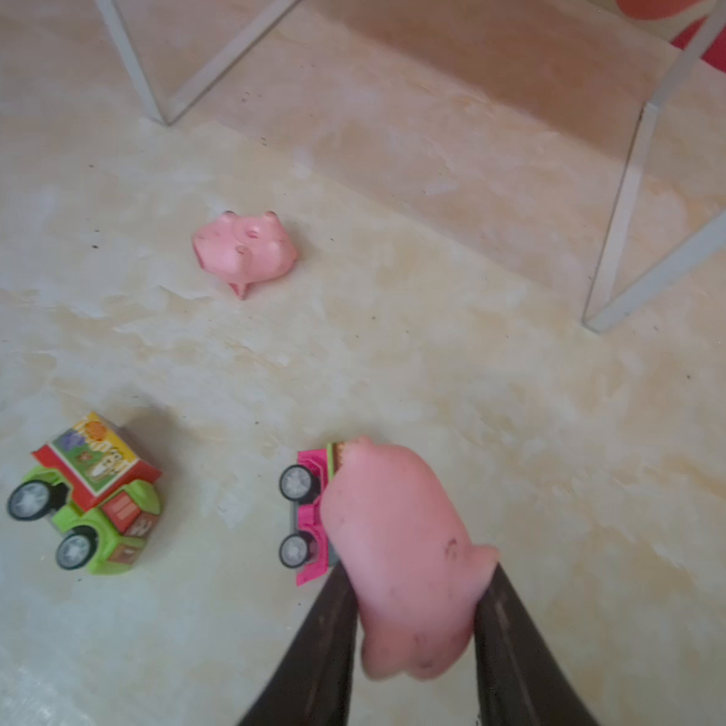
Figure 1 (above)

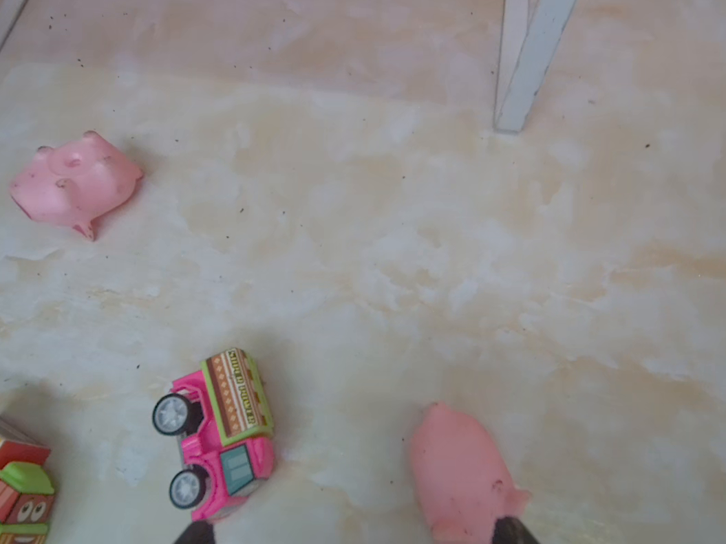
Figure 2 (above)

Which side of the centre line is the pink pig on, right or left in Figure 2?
left
